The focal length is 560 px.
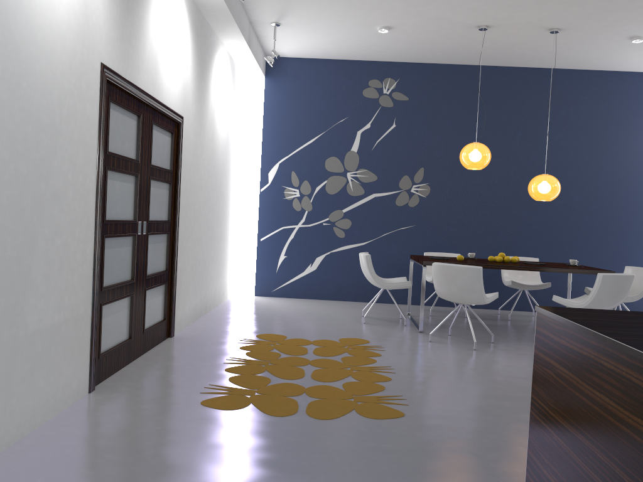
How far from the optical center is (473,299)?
542cm

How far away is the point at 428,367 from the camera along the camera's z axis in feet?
15.0

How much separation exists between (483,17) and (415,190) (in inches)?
103

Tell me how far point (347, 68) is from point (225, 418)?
19.9 feet

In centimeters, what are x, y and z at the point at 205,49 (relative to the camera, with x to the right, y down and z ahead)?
(-122, -202, 586)

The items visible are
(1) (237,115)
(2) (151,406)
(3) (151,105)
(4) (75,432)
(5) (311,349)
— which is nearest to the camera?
(4) (75,432)

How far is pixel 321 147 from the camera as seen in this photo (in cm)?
809

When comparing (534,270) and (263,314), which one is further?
(263,314)

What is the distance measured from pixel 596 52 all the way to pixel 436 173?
8.28 ft

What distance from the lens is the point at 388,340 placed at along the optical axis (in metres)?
5.56

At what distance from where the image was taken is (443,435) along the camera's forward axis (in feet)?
10.1

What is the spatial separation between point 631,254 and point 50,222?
7.74m

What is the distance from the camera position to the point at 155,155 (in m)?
4.60

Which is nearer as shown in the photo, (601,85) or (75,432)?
(75,432)

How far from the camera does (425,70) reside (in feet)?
26.3

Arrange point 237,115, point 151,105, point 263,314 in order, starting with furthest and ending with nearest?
point 237,115
point 263,314
point 151,105

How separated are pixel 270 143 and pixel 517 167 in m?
3.58

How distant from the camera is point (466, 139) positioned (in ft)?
26.3

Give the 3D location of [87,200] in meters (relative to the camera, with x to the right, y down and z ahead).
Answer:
(-1.40, -0.24, 3.34)

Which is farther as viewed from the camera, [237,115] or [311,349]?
[237,115]

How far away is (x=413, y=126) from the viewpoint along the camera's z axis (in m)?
8.03

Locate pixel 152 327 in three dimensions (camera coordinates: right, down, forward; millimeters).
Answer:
(-1423, 734, 4700)

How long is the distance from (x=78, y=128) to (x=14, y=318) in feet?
3.76
